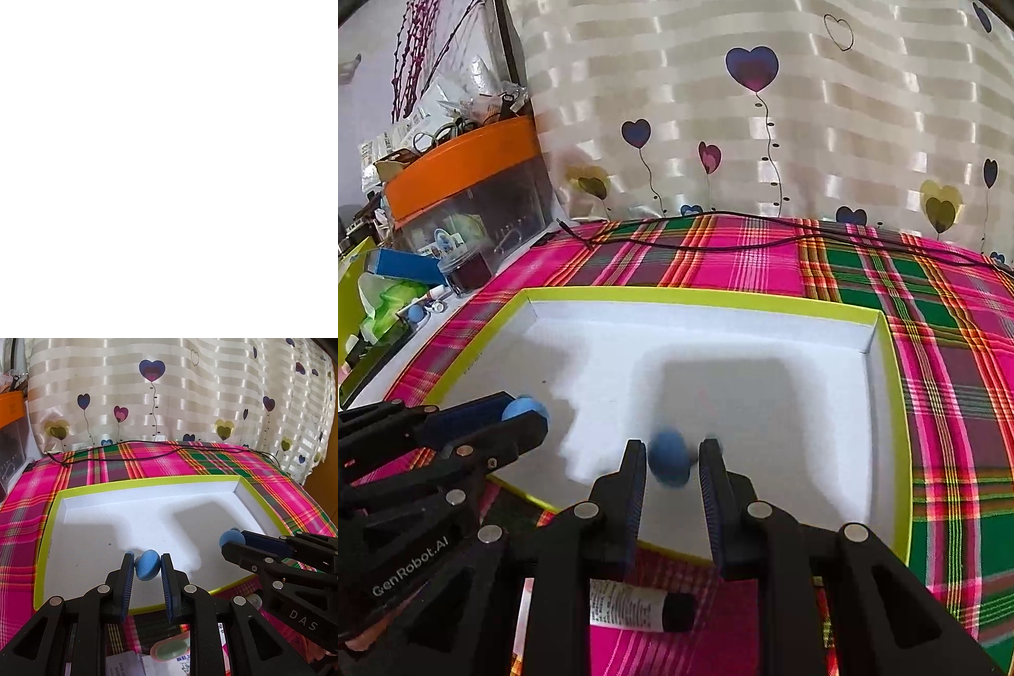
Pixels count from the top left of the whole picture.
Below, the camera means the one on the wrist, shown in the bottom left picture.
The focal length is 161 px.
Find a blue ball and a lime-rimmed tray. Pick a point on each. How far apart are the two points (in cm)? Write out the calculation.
Blue ball: pixel (148, 564), depth ≈ 11.4 cm
Lime-rimmed tray: pixel (103, 490), depth ≈ 20.4 cm
Gap in the image plane ≈ 9.1 cm
Depth gap = 20.4 − 11.4 = 9.0 cm
Total distance = √(gap in the image plane² + depth gap²) = √(9.1² + 9.0²) = 12.8 cm
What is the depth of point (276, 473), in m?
0.346
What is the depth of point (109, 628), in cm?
11.2
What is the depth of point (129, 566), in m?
0.102
